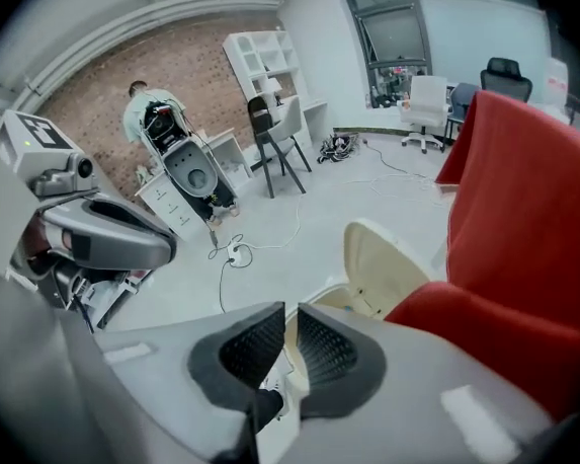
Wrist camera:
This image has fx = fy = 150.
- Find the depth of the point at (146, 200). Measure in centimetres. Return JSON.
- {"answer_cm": 114.5}
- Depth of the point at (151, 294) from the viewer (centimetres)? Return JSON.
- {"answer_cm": 116.0}
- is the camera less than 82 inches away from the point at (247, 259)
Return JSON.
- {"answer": true}
